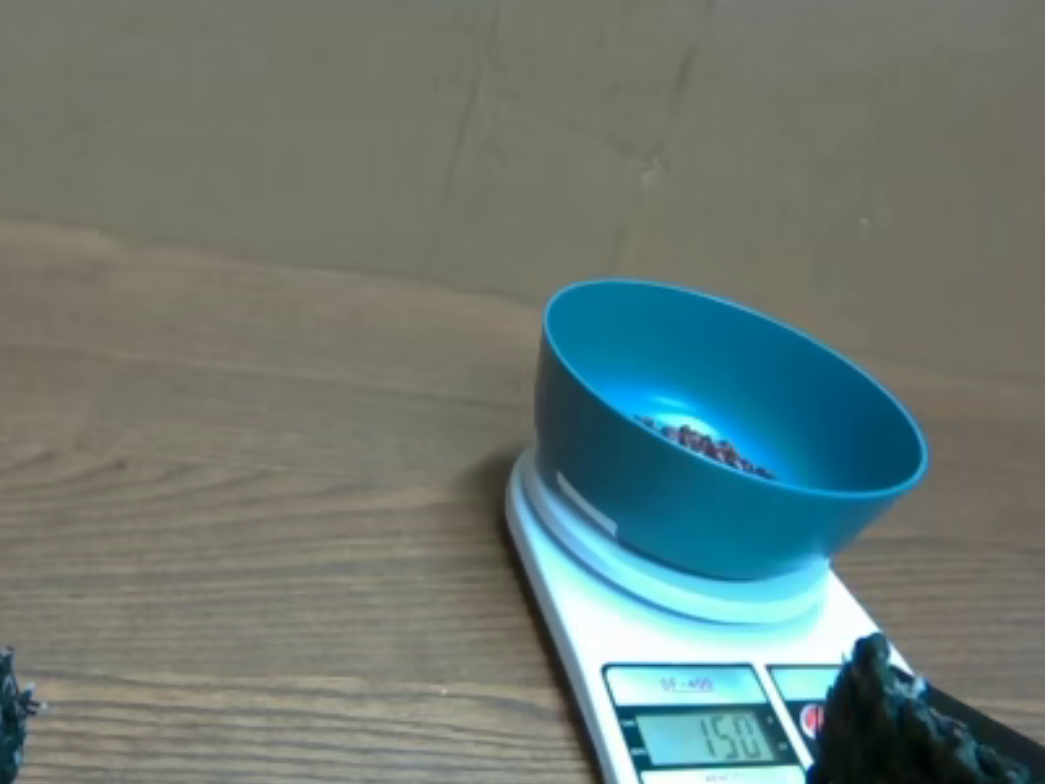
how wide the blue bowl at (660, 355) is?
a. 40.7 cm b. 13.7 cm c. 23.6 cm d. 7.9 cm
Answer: b. 13.7 cm
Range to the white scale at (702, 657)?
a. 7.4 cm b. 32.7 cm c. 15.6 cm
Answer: b. 32.7 cm
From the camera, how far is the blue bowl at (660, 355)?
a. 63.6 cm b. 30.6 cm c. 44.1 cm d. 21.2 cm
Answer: c. 44.1 cm
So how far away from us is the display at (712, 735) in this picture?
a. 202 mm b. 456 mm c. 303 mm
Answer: c. 303 mm
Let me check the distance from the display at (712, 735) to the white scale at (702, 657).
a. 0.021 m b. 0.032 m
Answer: b. 0.032 m
